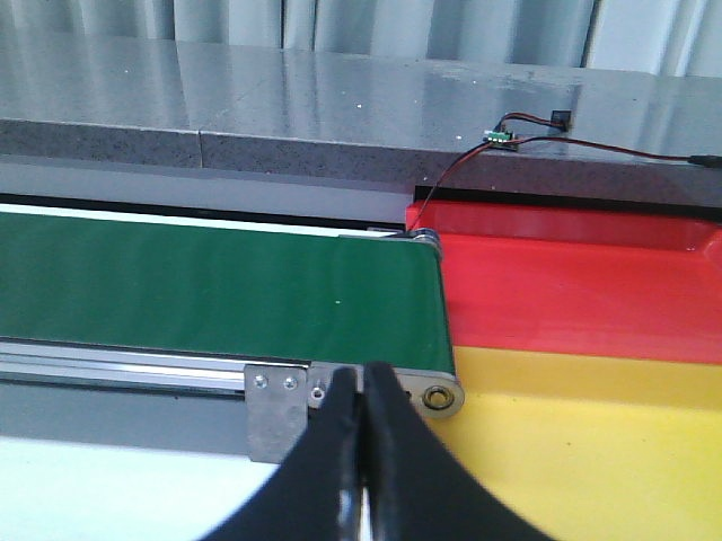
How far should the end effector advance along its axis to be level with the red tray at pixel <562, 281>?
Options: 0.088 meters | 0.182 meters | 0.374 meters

0.374 meters

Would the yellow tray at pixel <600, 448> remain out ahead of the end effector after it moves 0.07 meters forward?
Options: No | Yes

Yes

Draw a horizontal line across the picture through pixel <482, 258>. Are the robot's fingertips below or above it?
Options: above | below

below

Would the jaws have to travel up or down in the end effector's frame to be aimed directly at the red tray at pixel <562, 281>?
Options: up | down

down

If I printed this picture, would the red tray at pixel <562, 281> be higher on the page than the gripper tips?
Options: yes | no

yes

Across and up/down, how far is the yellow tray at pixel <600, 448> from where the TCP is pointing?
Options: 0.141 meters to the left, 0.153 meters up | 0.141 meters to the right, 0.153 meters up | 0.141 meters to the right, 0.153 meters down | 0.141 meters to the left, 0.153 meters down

0.141 meters to the right, 0.153 meters down

